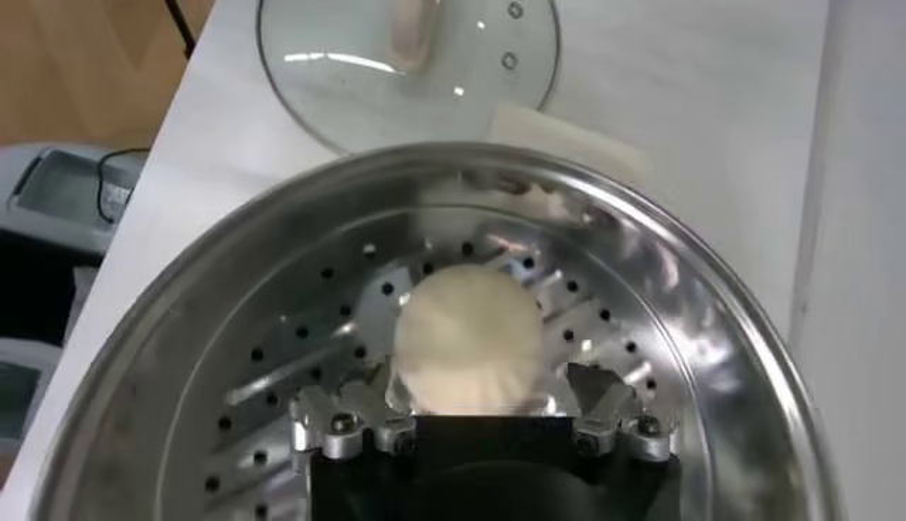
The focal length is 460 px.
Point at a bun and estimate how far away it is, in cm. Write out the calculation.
Pixel: (467, 340)
Edges: (395, 336), (544, 343)
Size in the image = sqrt((544 - 395)^2 + (343 - 336)^2) = 149 px
True size: about 7.0 cm
Depth = focal length * true size / size in the image = 460 * 7.0 / 149 = 21.6 cm
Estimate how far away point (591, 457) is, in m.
0.143
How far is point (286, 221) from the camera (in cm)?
18.5
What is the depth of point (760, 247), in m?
0.439
